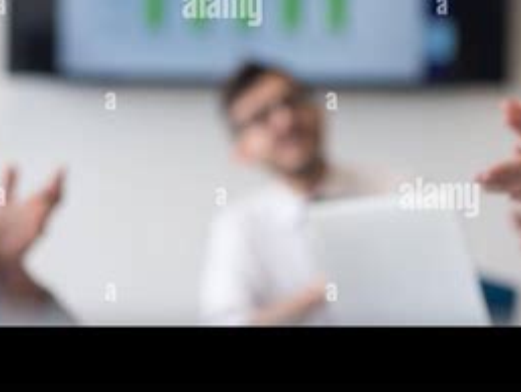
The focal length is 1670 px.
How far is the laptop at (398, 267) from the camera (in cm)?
264.3
